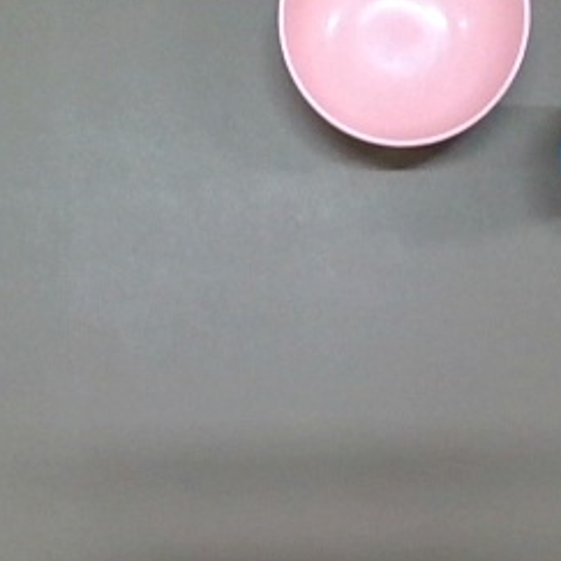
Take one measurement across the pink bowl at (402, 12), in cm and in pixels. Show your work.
Actual size ≈ 13.5 cm
Edges: (280, 15), (529, 15)
Size in the image = 529 − 280 = 249 px
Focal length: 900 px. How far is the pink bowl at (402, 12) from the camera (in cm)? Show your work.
Distance = focal length × actual size / size in the image = 900 × 13.5 / 249 = 48.8 cm
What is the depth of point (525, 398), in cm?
55.7
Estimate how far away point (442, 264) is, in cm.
54.8
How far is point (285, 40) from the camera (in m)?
0.486
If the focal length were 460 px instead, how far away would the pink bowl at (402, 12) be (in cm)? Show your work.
Distance = focal length × actual size / size in the image = 460 × 13.5 / 249 = 24.9 cm
